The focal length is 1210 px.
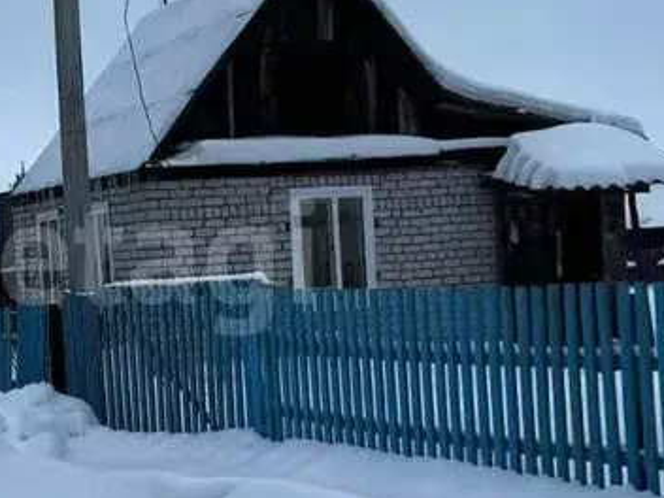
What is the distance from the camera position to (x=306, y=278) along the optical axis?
1569cm

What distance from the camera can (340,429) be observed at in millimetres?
8562

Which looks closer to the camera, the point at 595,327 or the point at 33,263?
the point at 595,327

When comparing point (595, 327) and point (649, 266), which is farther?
point (649, 266)

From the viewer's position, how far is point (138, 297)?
10.3m

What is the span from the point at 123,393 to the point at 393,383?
3237 mm

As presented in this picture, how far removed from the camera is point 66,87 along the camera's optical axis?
34.1 feet

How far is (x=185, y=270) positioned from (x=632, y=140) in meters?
6.15

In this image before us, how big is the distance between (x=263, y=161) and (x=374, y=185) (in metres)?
1.68

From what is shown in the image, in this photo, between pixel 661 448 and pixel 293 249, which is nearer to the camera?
pixel 661 448

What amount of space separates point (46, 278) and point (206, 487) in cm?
1333

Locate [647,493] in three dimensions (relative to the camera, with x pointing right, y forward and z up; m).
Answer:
(1.66, 6.72, -1.30)

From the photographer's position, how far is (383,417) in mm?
8218

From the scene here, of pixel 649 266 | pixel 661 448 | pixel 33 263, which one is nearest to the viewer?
pixel 661 448

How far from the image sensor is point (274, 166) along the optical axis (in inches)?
600

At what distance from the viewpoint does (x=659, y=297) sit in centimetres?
672

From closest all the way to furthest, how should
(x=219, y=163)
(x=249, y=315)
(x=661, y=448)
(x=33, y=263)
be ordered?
(x=661, y=448) → (x=249, y=315) → (x=219, y=163) → (x=33, y=263)

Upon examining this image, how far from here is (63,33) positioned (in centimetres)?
1041

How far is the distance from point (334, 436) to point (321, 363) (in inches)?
20.9

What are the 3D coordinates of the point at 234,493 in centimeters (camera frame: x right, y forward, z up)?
(-53, 644, -131)

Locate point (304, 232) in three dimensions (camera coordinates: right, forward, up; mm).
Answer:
(-374, 15610, 206)

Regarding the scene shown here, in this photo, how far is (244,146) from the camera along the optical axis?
15375mm

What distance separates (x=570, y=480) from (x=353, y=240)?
8980 millimetres
